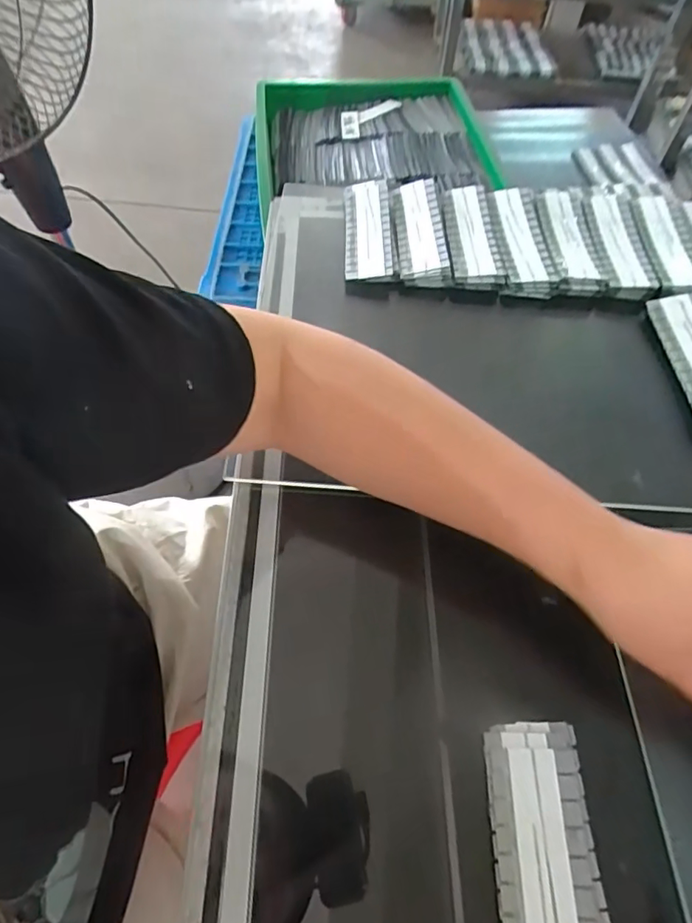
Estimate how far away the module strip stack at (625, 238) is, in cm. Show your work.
Edge pixels: (593, 189), (637, 301)
True span ≈ 10.6 cm
Span in the image = sqrt((637 - 593)^2 + (301 - 189)^2) = 120 px
Focal length ≈ 530 px
Distance from the camera = focal length * true span / span in the image = 530 * 10.6 / 120 = 46.8 cm
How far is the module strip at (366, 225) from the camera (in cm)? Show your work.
Edge pixels: (369, 180), (370, 282)
True span ≈ 8.9 cm
Span in the image = sqrt((370 - 369)^2 + (282 - 180)^2) = 102 px
Distance from the camera = focal length * true span / span in the image = 530 * 8.9 / 102 = 46.2 cm
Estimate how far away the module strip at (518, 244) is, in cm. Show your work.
Edge pixels: (516, 188), (531, 299)
True span ≈ 9.7 cm
Span in the image = sqrt((531 - 516)^2 + (299 - 188)^2) = 112 px
Distance from the camera = focal length * true span / span in the image = 530 * 9.7 / 112 = 45.9 cm
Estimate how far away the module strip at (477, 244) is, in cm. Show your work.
Edge pixels: (464, 186), (482, 291)
True span ≈ 9.2 cm
Span in the image = sqrt((482 - 464)^2 + (291 - 186)^2) = 107 px
Distance from the camera = focal length * true span / span in the image = 530 * 9.2 / 107 = 45.6 cm
